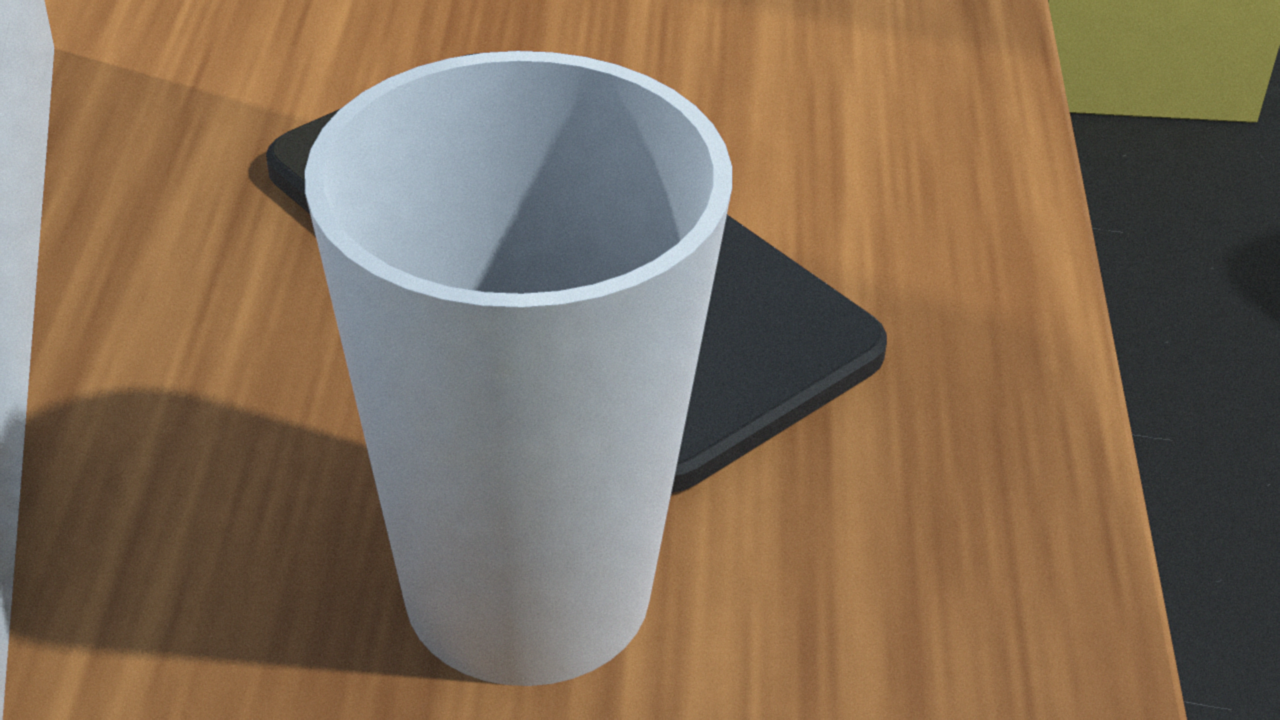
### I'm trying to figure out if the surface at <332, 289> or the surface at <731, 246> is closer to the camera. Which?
the surface at <332, 289>

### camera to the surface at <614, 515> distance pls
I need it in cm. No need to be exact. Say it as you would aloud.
thirty-three centimetres

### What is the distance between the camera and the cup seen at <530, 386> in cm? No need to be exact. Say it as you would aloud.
thirty centimetres

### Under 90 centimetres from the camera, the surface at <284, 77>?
yes

